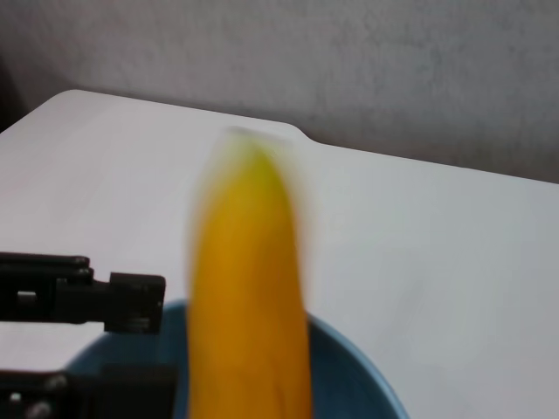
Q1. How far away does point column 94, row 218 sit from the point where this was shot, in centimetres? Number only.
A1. 53.2

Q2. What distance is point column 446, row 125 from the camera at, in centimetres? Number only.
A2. 50.0

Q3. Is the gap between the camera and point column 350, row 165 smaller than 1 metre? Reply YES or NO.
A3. YES

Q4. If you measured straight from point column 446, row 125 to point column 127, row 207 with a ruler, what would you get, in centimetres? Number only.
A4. 32.2

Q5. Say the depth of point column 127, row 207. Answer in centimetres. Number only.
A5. 53.6

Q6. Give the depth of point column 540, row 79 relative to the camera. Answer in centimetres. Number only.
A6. 42.7

